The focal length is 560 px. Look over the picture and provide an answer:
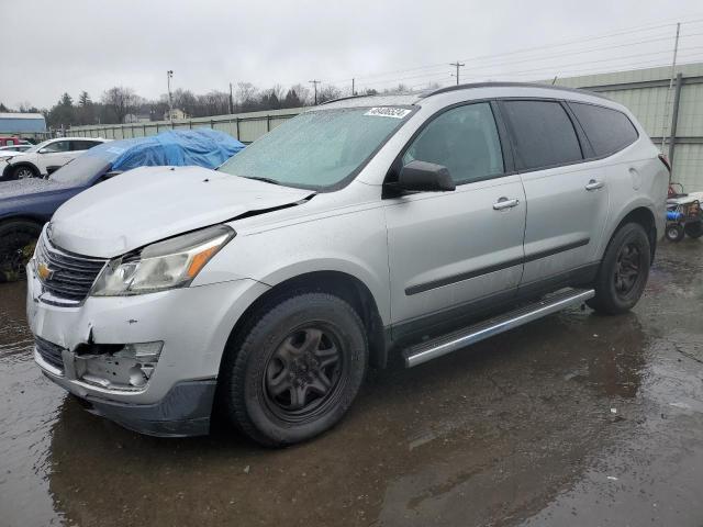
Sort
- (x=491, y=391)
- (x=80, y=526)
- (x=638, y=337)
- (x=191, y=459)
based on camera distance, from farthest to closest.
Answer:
(x=638, y=337) → (x=491, y=391) → (x=191, y=459) → (x=80, y=526)

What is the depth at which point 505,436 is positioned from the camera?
10.0 ft

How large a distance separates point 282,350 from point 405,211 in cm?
103

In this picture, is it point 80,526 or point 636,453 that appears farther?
point 636,453

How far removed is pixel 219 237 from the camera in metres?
2.59

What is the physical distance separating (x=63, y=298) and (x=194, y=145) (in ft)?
31.1

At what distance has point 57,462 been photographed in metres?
2.83

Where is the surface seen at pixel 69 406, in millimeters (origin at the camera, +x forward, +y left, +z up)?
(3408, 1700, -865)

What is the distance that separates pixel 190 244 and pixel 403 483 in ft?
4.86

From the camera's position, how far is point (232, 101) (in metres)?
67.7

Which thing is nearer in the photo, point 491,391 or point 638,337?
point 491,391

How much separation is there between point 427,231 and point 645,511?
1.70 m

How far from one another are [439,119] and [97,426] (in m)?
2.70

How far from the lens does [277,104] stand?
2140 inches

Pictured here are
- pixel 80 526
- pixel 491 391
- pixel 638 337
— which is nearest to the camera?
pixel 80 526

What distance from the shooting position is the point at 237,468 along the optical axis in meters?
2.77

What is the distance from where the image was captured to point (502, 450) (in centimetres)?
292

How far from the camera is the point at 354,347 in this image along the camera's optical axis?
303 centimetres

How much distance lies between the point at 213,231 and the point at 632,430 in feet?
8.15

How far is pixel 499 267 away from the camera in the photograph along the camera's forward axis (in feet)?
11.9

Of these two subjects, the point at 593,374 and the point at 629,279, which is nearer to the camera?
the point at 593,374

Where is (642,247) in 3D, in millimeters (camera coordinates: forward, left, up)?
(4871, -2506, 137)

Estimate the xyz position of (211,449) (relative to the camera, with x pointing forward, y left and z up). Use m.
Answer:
(2.93, 0.73, -0.97)
